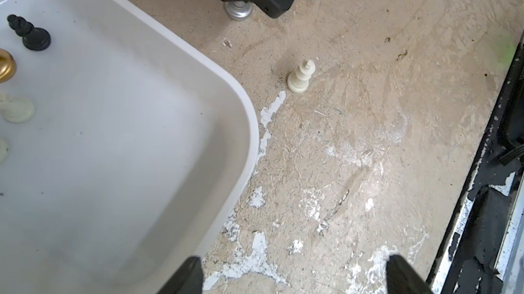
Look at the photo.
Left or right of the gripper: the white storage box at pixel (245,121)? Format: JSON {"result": "left"}
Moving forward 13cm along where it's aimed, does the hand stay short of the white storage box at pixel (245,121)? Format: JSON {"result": false}
